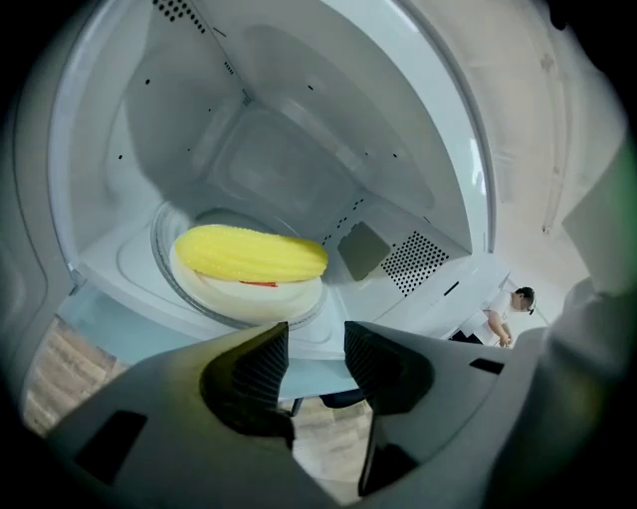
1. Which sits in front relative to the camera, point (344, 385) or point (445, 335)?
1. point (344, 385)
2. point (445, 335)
2
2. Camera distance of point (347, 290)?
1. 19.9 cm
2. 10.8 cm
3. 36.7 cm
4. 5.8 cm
1
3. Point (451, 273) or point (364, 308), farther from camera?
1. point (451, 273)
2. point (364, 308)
2
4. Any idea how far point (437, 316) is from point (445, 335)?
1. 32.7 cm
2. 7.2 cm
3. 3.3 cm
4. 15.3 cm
3
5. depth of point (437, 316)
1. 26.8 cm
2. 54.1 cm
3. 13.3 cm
3
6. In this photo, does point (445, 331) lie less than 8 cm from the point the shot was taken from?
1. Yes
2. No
2
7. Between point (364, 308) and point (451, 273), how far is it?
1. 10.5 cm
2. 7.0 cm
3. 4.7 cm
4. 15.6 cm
1
